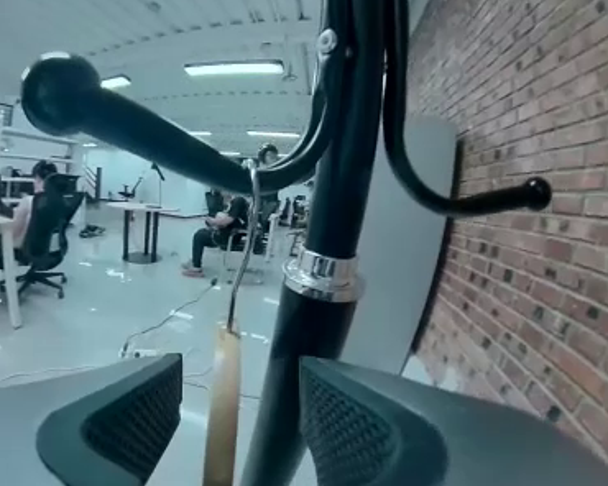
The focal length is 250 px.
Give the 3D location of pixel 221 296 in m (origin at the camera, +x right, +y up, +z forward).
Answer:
(-0.812, -0.547, 2.360)

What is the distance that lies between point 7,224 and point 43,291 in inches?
37.78

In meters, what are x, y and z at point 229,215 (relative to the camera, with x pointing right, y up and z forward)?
(-0.857, 0.314, 2.766)

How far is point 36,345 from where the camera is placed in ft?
2.92

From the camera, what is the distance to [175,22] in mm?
1919

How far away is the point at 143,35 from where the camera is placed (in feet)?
6.59

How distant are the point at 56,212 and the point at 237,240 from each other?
1893mm

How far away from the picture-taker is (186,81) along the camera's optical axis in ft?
10.83

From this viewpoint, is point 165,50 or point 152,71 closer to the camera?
point 165,50

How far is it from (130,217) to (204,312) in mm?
1918

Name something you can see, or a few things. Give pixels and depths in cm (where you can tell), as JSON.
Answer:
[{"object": "rack", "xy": [344, 137], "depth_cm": 12.0}, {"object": "hanger", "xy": [216, 465]}]

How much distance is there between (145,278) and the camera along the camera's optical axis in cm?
230.4

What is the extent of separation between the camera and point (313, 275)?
0.494 feet

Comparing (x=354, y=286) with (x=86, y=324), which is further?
(x=86, y=324)

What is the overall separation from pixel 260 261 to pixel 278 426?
3.75 metres

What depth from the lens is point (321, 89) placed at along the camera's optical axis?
0.11 metres

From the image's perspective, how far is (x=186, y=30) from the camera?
6.904 feet

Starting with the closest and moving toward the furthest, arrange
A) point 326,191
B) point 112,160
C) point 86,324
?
point 326,191
point 86,324
point 112,160
